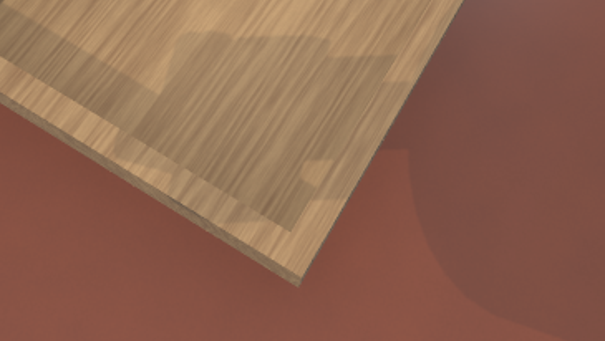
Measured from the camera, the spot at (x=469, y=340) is 171 mm away.
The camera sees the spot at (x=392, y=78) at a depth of 170 mm.
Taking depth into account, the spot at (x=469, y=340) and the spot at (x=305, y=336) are 40 mm apart.
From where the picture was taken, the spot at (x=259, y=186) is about 176 mm away.
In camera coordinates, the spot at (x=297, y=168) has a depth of 178 mm.
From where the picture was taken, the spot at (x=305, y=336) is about 169 mm away.
